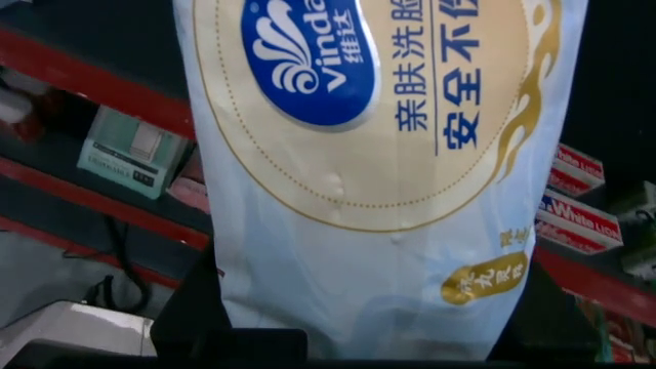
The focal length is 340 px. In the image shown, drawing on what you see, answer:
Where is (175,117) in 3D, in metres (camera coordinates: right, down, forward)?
(-0.157, -0.071, 0.359)

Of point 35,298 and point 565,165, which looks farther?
point 35,298

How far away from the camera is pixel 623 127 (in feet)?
1.637

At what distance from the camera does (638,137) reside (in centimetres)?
50.0

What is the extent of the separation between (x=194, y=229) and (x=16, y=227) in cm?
68.5

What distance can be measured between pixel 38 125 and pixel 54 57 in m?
0.441

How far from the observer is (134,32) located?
37.3cm

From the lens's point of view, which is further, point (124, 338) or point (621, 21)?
point (124, 338)

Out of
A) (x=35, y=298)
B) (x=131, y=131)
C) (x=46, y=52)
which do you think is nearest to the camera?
(x=46, y=52)

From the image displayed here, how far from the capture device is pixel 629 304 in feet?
1.329

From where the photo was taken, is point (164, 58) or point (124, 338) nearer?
point (164, 58)

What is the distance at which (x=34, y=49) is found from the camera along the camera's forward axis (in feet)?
1.180

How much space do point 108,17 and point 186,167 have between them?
0.378 m

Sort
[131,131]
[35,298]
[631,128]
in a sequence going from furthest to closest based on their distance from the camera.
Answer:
[35,298], [131,131], [631,128]

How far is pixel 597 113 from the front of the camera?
49.6 cm

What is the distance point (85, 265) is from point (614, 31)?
1.328 metres

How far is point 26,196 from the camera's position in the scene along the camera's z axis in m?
0.988

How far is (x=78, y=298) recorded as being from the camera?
39.24 inches

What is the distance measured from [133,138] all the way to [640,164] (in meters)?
0.857

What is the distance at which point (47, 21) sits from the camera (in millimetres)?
362

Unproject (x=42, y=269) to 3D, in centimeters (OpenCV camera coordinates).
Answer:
(-83.9, 25.2, 101.4)

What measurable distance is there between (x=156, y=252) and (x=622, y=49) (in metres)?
1.154

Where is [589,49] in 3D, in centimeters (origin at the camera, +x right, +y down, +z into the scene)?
(36.2, -18.4, 46.1)
